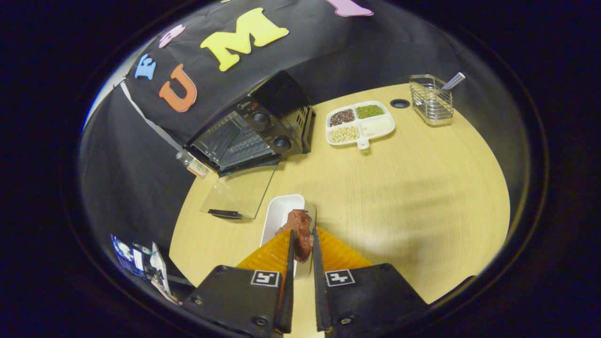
Is it the white rectangular dish at column 278, row 217 or the spot at pixel column 364, row 224 that's closer to the camera?
Answer:
The spot at pixel column 364, row 224, by the look of it.
Is it the white divided plate at column 384, row 126 or the round table at column 422, row 197 that's closer to the camera?
Answer:
The round table, by the look of it.
Is it the spot at pixel column 203, row 238 or the black toaster oven at column 263, row 131 that's closer to the camera?
Answer:
The black toaster oven at column 263, row 131, by the look of it.
Is it the spot at pixel column 230, row 167 or the spot at pixel column 301, row 158 that's closer to the camera?
Answer:
The spot at pixel column 301, row 158, by the look of it.
